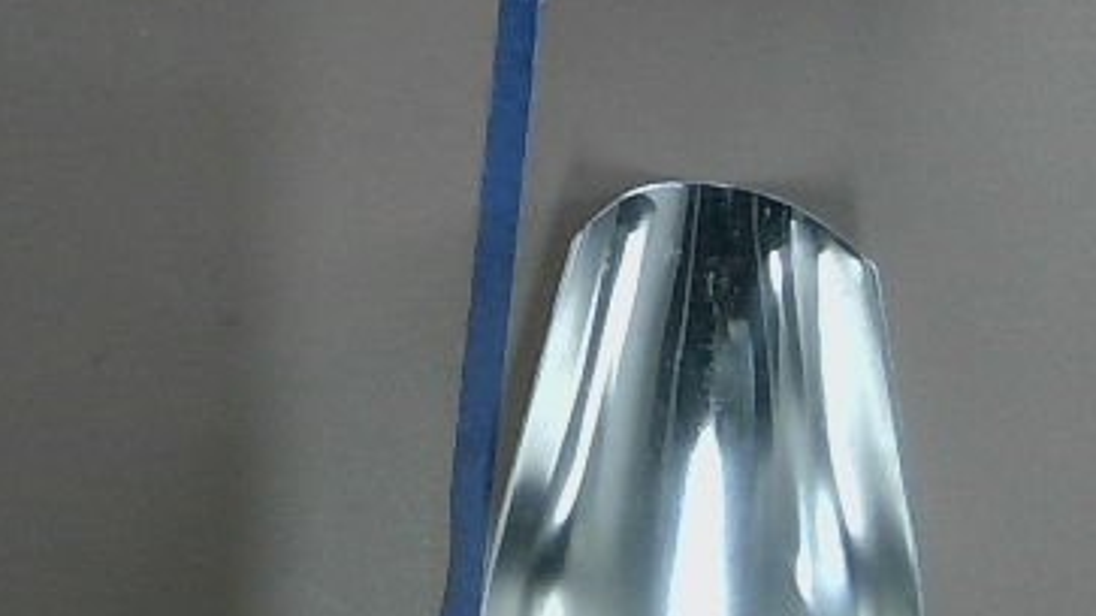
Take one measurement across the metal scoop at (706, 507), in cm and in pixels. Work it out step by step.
Physical size ~ 9.5 cm
Edges: (499, 507), (907, 507)
Size in the image = 907 - 499 = 408 px
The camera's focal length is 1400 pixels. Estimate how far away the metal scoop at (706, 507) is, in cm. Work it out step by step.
Depth = focal length * physical size / size in the image = 1400 * 9.5 / 408 = 32.6 cm
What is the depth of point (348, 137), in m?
0.336
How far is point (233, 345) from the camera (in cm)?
33.8
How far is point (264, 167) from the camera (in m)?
0.336
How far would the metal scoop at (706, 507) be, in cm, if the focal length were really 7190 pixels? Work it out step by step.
Depth = focal length * physical size / size in the image = 7190 * 9.5 / 408 = 167.4 cm
